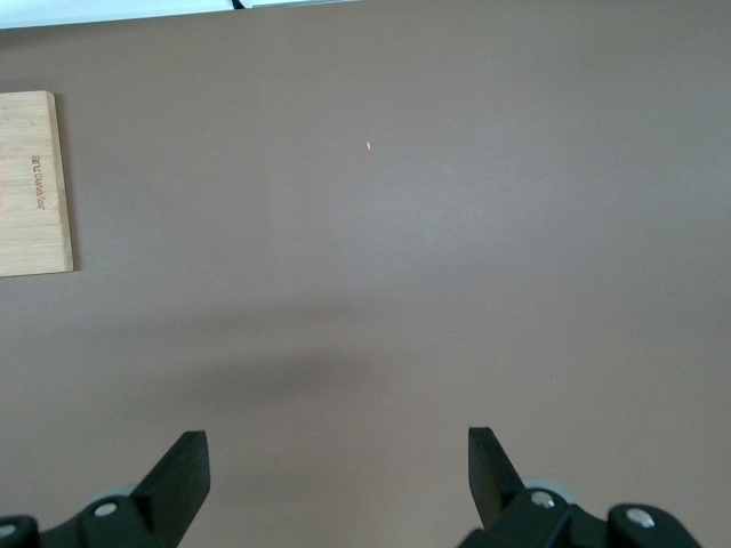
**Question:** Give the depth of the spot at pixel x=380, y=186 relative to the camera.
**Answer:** about 0.593 metres

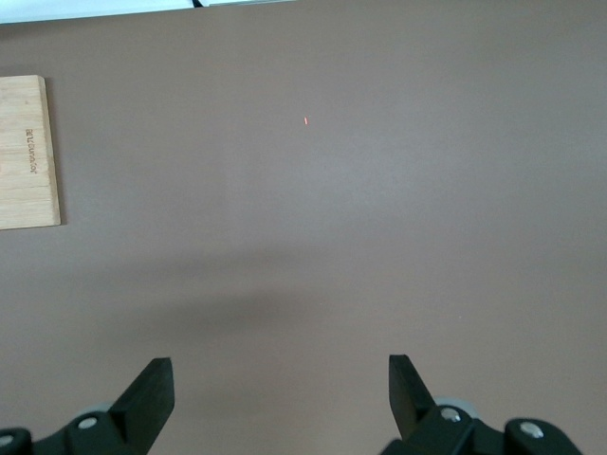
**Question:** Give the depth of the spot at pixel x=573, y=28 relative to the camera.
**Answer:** about 0.583 metres

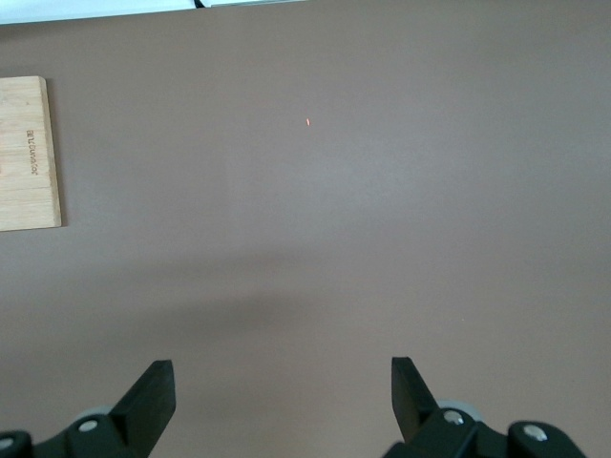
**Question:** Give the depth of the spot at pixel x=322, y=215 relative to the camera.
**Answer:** about 0.599 metres

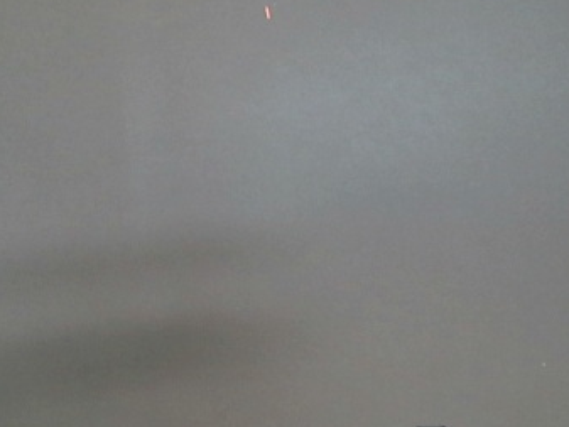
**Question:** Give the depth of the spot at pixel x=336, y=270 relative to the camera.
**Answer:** about 0.601 metres

